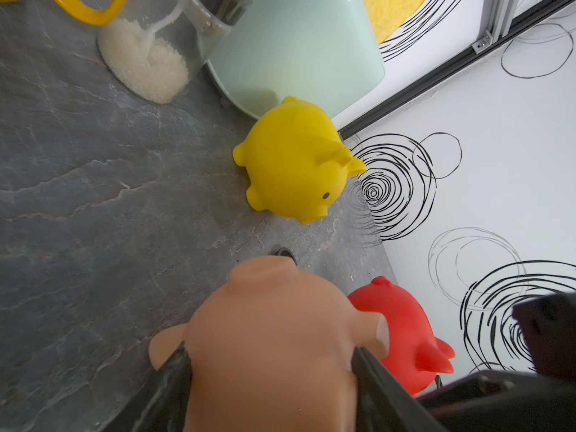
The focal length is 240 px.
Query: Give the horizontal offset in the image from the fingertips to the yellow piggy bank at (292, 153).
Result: It's 0.021 m to the right.
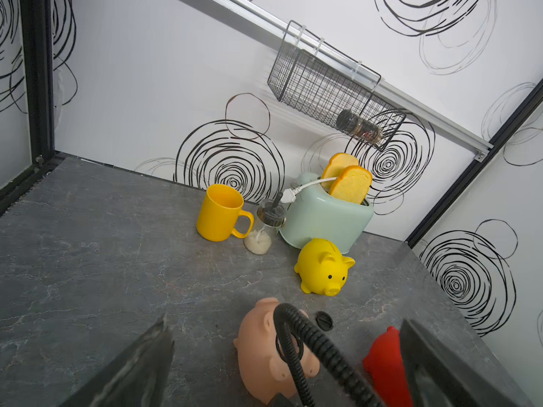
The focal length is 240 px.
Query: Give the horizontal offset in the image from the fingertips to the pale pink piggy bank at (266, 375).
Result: It's 0.023 m to the left.
